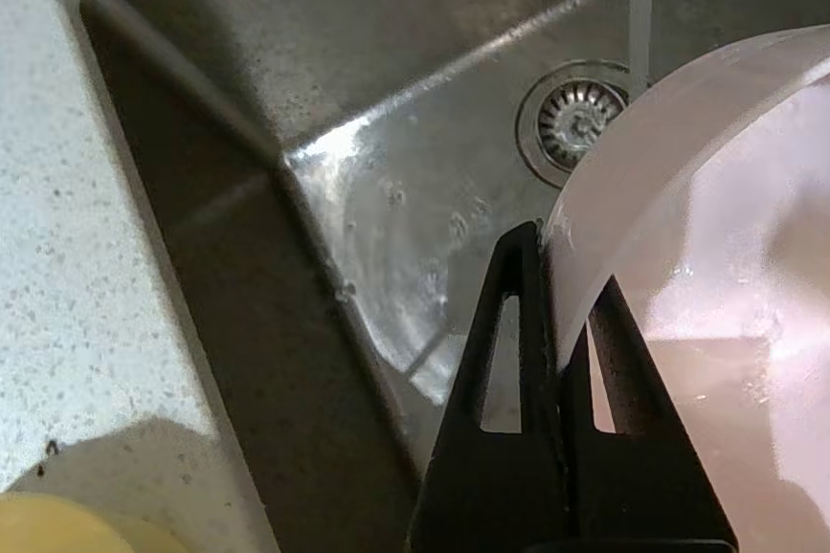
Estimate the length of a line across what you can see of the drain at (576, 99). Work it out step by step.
True size ≈ 10.9 cm
Endpoints: (526, 162), (606, 62)
Size in the image = √((606 − 526)² + (162 − 62)²) = 128 px
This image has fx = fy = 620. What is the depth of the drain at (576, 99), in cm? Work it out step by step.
Distance from the camera = focal length × true size / size in the image = 620 × 10.9 / 128 = 52.8 cm
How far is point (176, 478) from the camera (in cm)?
23.0
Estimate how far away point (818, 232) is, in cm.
16.6
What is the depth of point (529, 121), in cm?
51.2
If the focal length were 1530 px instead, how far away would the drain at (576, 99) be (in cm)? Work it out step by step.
Distance from the camera = focal length × true size / size in the image = 1530 × 10.9 / 128 = 130.3 cm
